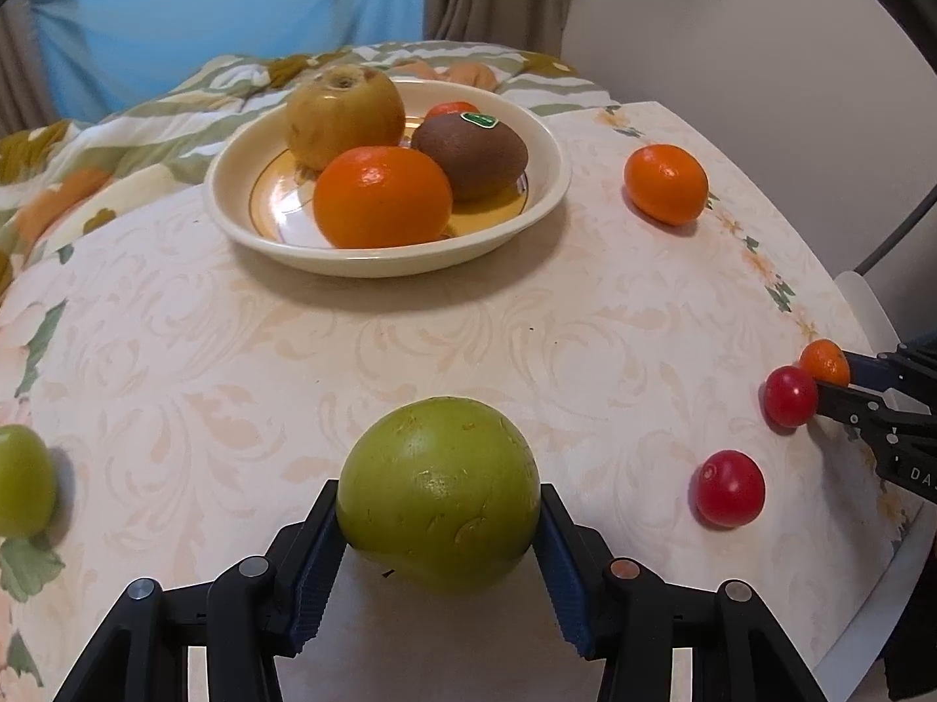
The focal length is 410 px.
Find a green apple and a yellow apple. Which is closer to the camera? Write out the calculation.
Green apple: pixel (438, 487), depth ≈ 8.4 cm
Yellow apple: pixel (347, 109), depth ≈ 17.0 cm
Depths: 8.4 < 17.0
Answer: green apple
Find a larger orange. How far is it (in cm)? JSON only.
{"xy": [376, 197], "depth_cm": 13.9}
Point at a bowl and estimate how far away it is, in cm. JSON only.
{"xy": [256, 189], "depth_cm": 20.2}
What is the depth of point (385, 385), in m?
0.156
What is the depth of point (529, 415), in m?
0.153
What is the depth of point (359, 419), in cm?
14.9
